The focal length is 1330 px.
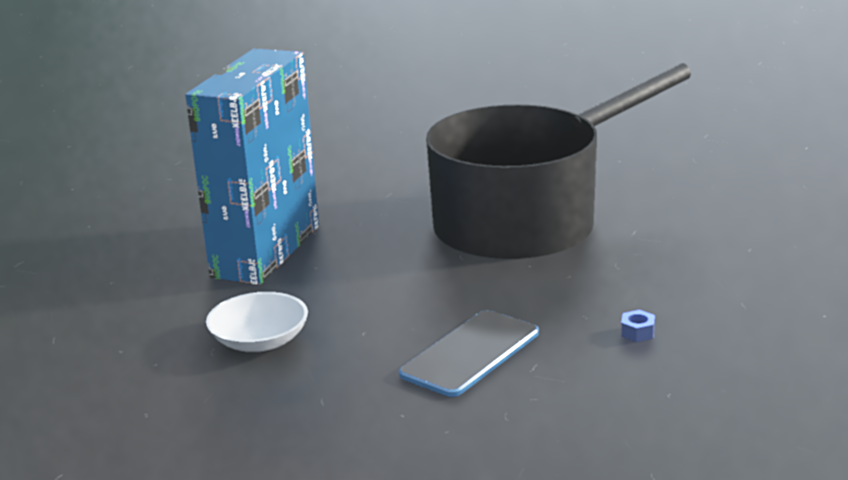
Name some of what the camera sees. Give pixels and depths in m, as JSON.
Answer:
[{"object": "box", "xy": [253, 163], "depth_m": 1.446}, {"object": "phone", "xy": [468, 353], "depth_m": 1.323}]

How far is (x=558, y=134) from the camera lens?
1.638 meters

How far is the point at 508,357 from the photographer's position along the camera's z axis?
132.4cm

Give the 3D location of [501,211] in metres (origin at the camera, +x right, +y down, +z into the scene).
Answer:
(0.087, -0.032, 1.497)

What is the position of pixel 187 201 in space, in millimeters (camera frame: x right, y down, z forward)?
(-305, -50, 1714)

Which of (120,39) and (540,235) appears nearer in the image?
(540,235)

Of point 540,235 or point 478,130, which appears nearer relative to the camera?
point 540,235

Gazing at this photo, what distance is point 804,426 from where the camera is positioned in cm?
119.6

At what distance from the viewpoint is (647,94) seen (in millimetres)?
1636

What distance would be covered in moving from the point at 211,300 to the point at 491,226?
0.324m

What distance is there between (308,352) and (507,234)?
0.288 m

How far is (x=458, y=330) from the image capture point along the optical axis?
1365 millimetres

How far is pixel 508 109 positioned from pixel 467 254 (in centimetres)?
21.6

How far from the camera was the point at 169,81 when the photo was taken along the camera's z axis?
215.1 centimetres

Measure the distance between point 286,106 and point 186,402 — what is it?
0.387m

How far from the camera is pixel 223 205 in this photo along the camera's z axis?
57.69 inches

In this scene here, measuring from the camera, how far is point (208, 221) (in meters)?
1.482

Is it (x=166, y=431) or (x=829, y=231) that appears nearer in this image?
(x=166, y=431)
